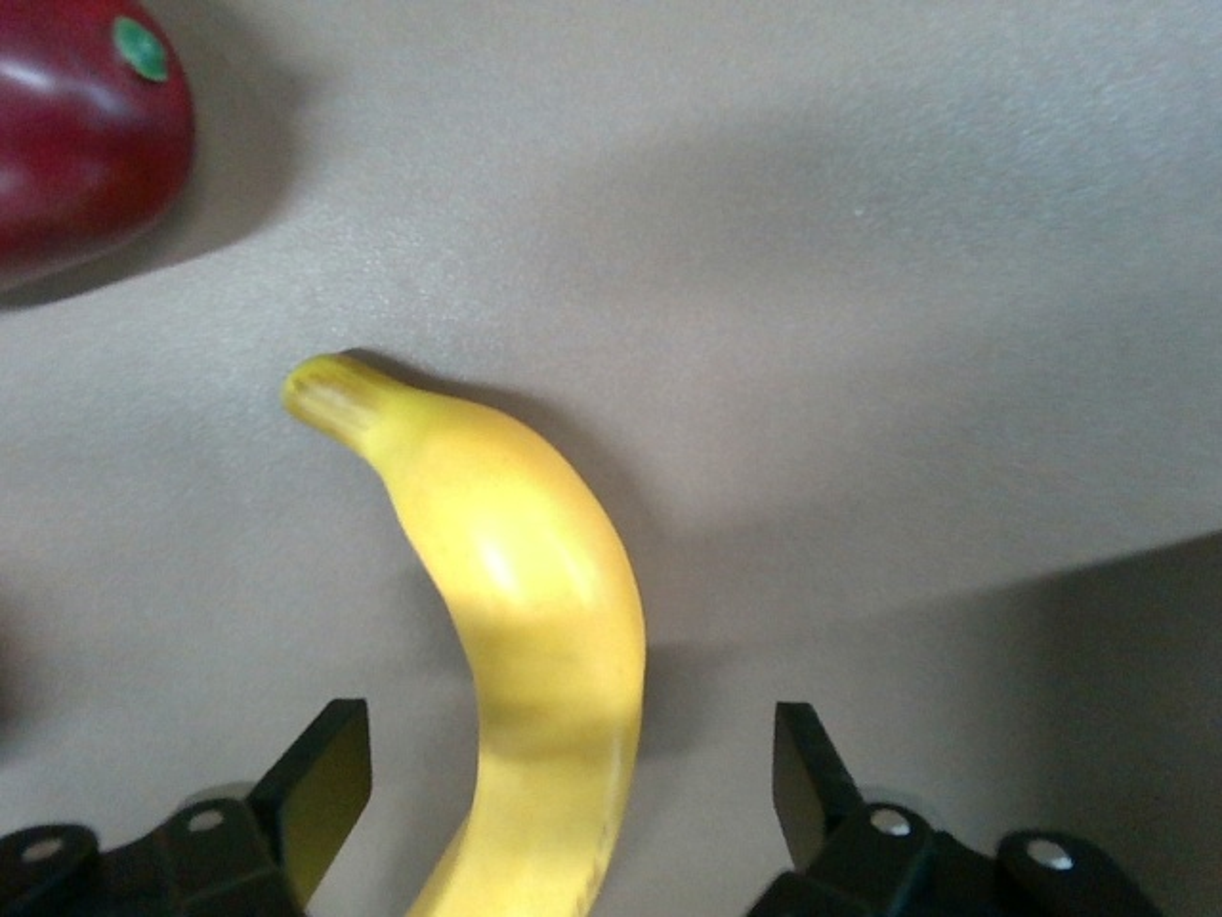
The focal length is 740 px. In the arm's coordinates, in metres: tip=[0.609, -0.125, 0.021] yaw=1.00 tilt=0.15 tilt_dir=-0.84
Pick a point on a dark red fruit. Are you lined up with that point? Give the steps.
Dark red fruit: pixel (79, 134)
Where the gripper would land: (570, 746)
Error right in the picture ≈ -0.074 m
Error up in the picture ≈ 0.125 m
Picture right, in the arm's axes = (cos(yaw), sin(yaw)) = (cos(1.00), sin(1.00)) = (0.540, 0.841)
Picture up, in the arm's axes = (-sin(yaw), cos(yaw)) = (-0.841, 0.540)
Move = error right × picture right + error up × picture up = -0.074 × (0.540, 0.841) + 0.125 × (-0.841, 0.540) = (-0.145, 0.005) m
Goal = tip + move = (0.609, -0.125) + (-0.145, 0.005) = (0.464, -0.120) m
Length of the move = √((-0.145)² + 0.005²) = 0.145 m
Lined up (within 0.02 m)? 0.145 ≥ 0.02, so no
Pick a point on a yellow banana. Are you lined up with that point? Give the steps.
Yellow banana: pixel (535, 631)
Where the gripper would land: (570, 746)
Error right in the picture ≈ -0.005 m
Error up in the picture ≈ 0.034 m
Picture right, in the arm's axes = (cos(yaw), sin(yaw)) = (cos(1.00), sin(1.00)) = (0.540, 0.841)
Picture up, in the arm's axes = (-sin(yaw), cos(yaw)) = (-0.841, 0.540)
Move = error right × picture right + error up × picture up = -0.005 × (0.540, 0.841) + 0.034 × (-0.841, 0.540) = (-0.031, 0.014) m
Goal = tip + move = (0.609, -0.125) + (-0.031, 0.014) = (0.578, -0.111) m
Length of the move = √((-0.031)² + 0.014²) = 0.034 m
Lined up (within 0.02 m)? 0.034 ≥ 0.02, so no
